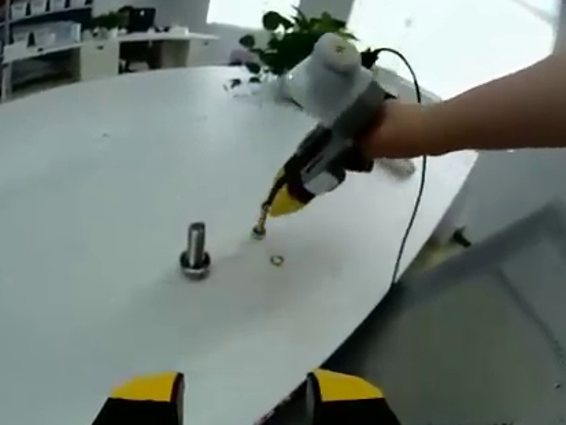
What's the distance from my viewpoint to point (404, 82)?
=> 2.30m.
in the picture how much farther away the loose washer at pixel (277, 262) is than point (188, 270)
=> 0.06m.
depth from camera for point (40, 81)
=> 3.05m.
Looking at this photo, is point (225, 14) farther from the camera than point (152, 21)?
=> Yes.
